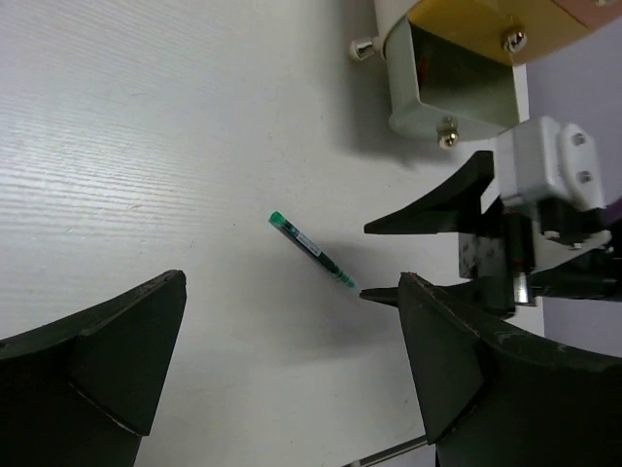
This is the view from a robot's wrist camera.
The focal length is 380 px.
The pale green drawer near (452,83) is located 43cm from the end effector's fingertips.
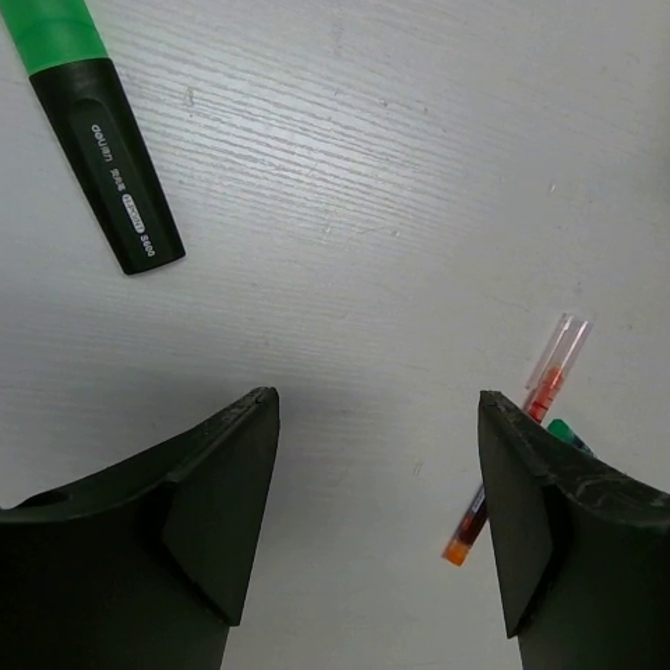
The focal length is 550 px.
The green-capped black highlighter near (101,141) is located 14cm from the end effector's fingertips.
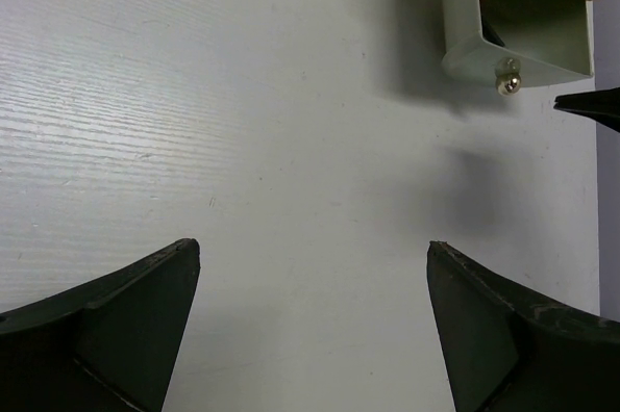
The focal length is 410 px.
The green drawer near (517,24) is located 42cm from the end effector's fingertips.
